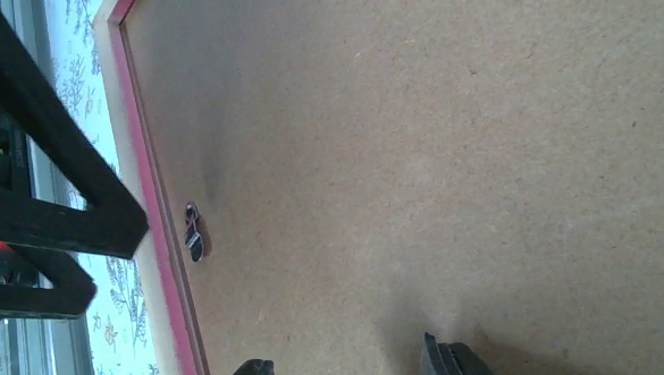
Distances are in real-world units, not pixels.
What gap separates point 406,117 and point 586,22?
0.135ft

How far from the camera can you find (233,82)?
0.169m

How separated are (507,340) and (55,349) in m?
0.272

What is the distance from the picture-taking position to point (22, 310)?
17.1cm

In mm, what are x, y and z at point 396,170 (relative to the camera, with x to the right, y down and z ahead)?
(15, -4, 116)

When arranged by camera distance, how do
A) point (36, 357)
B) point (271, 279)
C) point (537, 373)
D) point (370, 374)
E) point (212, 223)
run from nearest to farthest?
point (537, 373), point (370, 374), point (271, 279), point (212, 223), point (36, 357)

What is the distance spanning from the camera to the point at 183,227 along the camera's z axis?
0.611 ft

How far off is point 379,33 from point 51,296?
0.492 feet

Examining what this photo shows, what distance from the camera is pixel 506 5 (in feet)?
0.332

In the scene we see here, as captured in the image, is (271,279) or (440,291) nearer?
(440,291)

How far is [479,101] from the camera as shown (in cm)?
10.2

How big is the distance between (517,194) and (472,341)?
31 mm

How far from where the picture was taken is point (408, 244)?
11.1 centimetres

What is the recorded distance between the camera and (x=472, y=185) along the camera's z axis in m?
0.101

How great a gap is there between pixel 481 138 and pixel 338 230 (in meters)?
0.045

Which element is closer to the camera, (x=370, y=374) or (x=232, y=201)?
(x=370, y=374)

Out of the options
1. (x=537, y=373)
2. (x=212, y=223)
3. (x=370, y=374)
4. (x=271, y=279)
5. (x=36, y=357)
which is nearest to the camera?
(x=537, y=373)

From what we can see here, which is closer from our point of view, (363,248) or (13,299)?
(363,248)

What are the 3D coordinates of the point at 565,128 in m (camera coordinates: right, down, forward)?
(0.043, -0.011, 0.089)

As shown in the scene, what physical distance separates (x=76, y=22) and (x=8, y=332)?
0.210 metres

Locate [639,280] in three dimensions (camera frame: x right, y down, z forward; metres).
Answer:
(0.050, 0.015, 0.078)

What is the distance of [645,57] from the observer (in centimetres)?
8.1

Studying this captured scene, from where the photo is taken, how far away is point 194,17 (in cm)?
19.3
